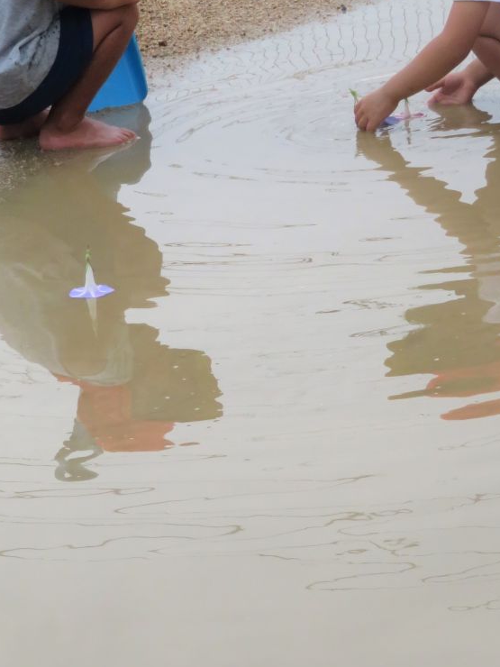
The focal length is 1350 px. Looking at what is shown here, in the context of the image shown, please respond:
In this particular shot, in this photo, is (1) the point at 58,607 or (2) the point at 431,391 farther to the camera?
(2) the point at 431,391

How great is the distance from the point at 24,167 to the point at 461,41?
1.31 meters

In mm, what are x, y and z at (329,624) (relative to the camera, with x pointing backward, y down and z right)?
(-1913, 410, 112)

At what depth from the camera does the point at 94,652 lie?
6.23ft

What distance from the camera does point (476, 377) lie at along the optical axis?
2544 mm

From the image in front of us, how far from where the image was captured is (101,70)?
412cm

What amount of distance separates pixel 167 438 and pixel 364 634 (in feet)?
2.21

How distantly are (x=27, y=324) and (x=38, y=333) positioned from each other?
7 centimetres

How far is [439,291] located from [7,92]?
169 centimetres

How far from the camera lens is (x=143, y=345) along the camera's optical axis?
2839 mm

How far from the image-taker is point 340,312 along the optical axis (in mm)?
2852

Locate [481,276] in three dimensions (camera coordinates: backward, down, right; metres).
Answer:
(-2.99, -0.13, 0.51)

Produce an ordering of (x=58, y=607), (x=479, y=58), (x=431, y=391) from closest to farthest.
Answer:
(x=58, y=607) < (x=431, y=391) < (x=479, y=58)

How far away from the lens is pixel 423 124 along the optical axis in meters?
4.11

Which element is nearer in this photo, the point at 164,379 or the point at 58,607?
the point at 58,607

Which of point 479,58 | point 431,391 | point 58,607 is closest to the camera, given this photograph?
point 58,607

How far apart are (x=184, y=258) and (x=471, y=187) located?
83 cm

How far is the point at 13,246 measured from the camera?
3.43 m

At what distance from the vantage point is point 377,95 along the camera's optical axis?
3874 millimetres

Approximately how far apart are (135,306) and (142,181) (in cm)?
86

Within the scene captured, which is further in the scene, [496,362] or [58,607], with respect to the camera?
[496,362]

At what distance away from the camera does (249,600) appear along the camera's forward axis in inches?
77.8

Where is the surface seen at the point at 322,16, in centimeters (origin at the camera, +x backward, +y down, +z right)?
(-522, -121, 28)
